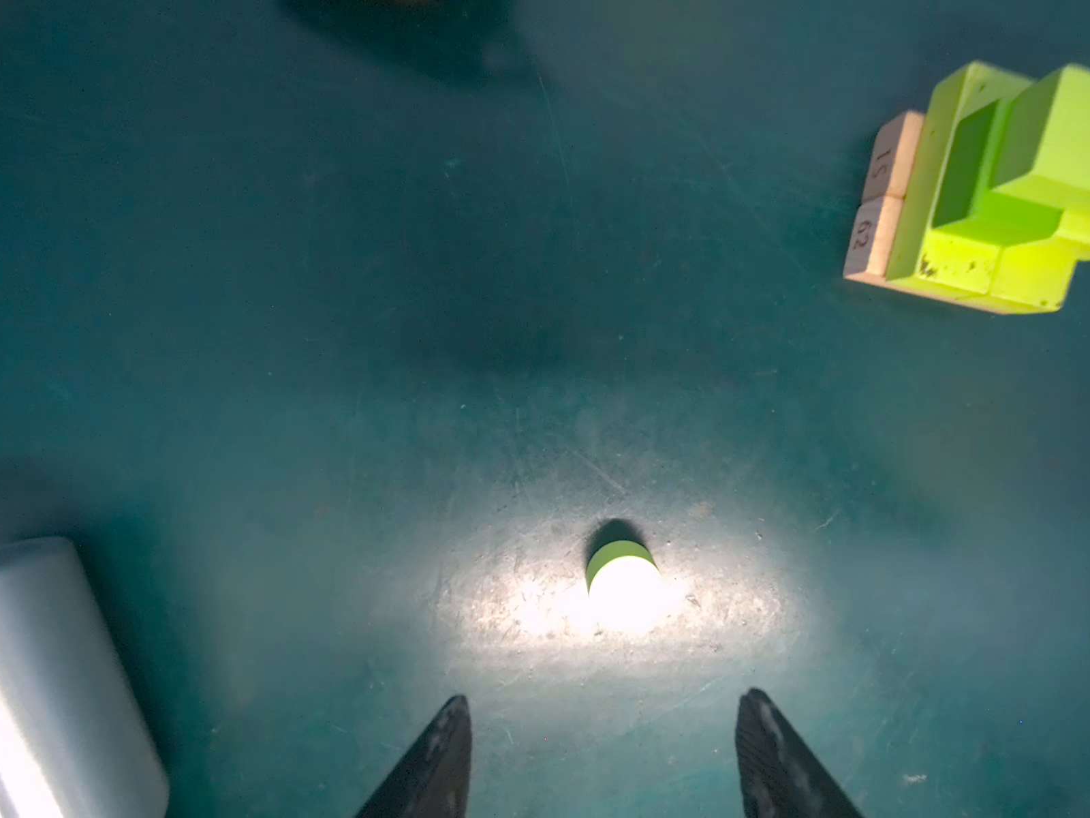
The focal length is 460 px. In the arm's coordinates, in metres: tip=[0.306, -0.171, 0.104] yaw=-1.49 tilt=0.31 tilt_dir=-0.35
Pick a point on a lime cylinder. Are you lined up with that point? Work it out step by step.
Lime cylinder: pixel (622, 585)
Where the gripper would land: (571, 526)
Gap right in the picture ≈ 0.019 m
Gap up in the picture ≈ -0.017 m
Picture right, in the arm's axes = (cos(yaw), sin(yaw)) = (cos(-1.49), sin(-1.49)) = (0.081, -0.997)
Picture up, in the arm's axes = (-sin(yaw), cos(yaw)) = (0.997, 0.081)
Move = gap right × picture right + gap up × picture up = 0.019 × (0.081, -0.997) + (-0.017) × (0.997, 0.081) = (-0.015, -0.020) m
Goal = tip + move = (0.306, -0.171) + (-0.015, -0.020) = (0.291, -0.191) m
Distance to move = √((-0.015)² + (-0.020)²) = 0.025 m
Lined up (within 0.02 m)? 0.025 ≥ 0.02, so no
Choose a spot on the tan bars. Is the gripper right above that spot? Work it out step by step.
Tan bars: pixel (879, 205)
Where the gripper would land: (571, 526)
Gap right in the picture ≈ 0.110 m
Gap up in the picture ≈ 0.114 m
Picture right, in the arm's axes = (cos(yaw), sin(yaw)) = (cos(-1.49), sin(-1.49)) = (0.081, -0.997)
Picture up, in the arm's axes = (-sin(yaw), cos(yaw)) = (0.997, 0.081)
Move = gap right × picture right + gap up × picture up = 0.110 × (0.081, -0.997) + 0.114 × (0.997, 0.081) = (0.123, -0.100) m
Goal = tip + move = (0.306, -0.171) + (0.123, -0.100) = (0.429, -0.271) m
Distance to move = √(0.123² + (-0.100)²) = 0.159 m
Lined up (within 0.02 m)? 0.159 ≥ 0.02, so no
